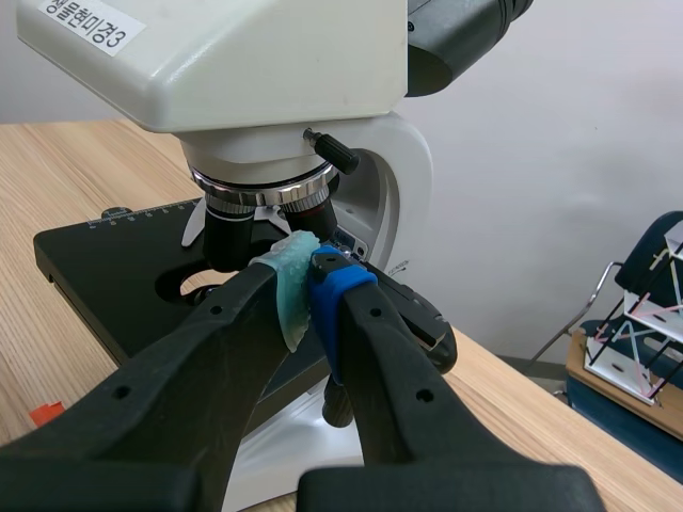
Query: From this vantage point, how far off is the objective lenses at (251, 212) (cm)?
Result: Its depth is about 19.4 cm.
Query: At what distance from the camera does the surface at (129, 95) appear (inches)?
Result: Approximately 4.4 in.
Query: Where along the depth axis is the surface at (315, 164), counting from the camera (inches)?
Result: It's roughly 7.1 in from the lens.
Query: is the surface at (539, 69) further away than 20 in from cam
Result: Yes
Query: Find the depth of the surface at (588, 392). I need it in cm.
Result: Looks like 100.8 cm.
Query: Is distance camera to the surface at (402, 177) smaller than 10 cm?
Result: No
